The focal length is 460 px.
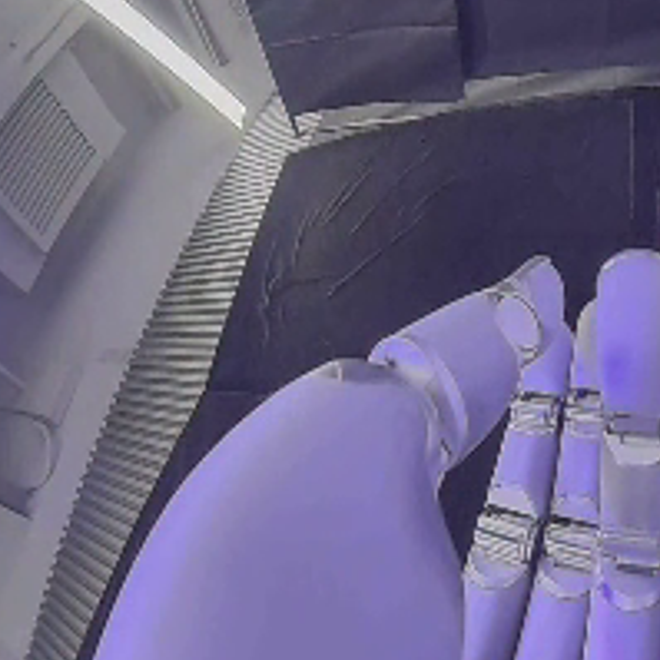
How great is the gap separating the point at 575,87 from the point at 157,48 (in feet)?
4.438

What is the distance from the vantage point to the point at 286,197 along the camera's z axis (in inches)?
56.12

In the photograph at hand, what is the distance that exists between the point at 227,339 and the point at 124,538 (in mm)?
528

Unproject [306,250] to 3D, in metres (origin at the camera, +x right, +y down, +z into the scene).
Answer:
(-0.064, -0.174, 1.239)

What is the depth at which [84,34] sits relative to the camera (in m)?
1.797

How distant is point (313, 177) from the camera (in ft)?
4.604

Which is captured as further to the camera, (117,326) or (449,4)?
(117,326)

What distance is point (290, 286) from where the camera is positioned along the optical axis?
3.952 feet

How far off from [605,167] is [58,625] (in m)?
1.785

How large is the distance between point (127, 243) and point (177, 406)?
0.790m

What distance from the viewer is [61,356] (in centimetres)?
156.7

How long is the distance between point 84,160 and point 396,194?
139.3cm

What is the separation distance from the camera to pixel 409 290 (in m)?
0.988

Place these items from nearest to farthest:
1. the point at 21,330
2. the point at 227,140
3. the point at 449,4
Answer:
the point at 449,4
the point at 21,330
the point at 227,140

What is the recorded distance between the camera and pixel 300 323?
1117mm

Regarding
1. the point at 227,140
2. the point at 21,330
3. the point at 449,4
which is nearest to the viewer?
the point at 449,4

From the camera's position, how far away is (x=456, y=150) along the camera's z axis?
3.760 feet

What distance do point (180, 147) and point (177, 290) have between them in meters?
0.732

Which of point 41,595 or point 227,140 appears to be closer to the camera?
point 41,595

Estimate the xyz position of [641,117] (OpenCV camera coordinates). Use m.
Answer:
(0.744, -0.465, 0.921)

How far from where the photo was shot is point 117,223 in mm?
1802

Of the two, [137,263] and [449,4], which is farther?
[137,263]

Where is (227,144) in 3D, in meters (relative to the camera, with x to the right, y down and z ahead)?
(-0.489, -0.698, 2.081)
